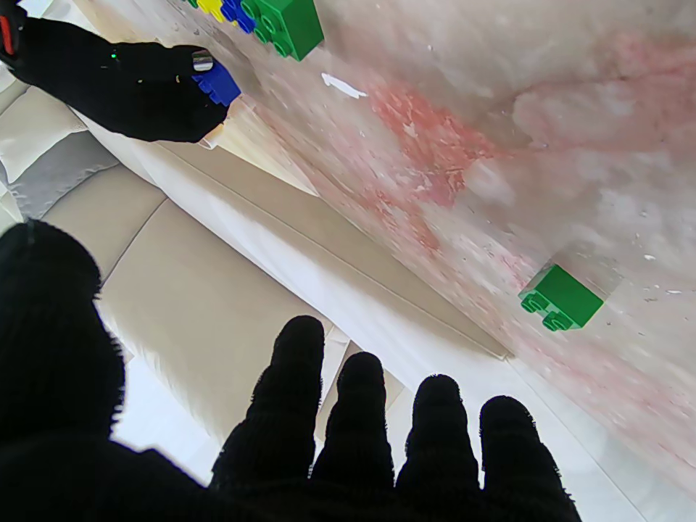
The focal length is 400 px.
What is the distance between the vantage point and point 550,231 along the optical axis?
20.3 centimetres

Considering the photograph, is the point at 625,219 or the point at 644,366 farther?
the point at 644,366

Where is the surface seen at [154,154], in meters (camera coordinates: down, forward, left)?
(-0.181, 0.663, 0.332)

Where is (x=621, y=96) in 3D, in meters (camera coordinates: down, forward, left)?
(-0.047, 0.116, -0.078)

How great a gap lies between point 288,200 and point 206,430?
0.347 m

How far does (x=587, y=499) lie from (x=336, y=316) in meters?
0.348

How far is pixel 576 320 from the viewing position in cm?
21.8

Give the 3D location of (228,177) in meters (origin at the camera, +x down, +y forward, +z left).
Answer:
(-0.135, 0.640, 0.195)

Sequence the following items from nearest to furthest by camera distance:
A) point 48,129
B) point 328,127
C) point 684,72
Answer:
point 684,72, point 328,127, point 48,129

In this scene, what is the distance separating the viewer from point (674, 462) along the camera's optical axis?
0.352 metres

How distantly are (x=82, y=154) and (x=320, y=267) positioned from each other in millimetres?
514

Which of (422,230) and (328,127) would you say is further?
(422,230)

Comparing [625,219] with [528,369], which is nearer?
[625,219]

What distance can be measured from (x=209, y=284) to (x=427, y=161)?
1.437 ft

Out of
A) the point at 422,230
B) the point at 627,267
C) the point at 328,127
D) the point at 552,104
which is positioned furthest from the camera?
the point at 422,230

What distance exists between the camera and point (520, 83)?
139 millimetres

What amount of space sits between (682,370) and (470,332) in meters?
0.297

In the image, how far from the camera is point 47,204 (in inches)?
26.43

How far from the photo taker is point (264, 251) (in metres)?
0.578

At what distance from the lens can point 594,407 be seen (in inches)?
16.02

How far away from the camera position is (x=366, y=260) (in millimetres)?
558

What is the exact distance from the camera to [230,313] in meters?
0.565

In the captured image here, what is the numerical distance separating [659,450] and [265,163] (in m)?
0.581
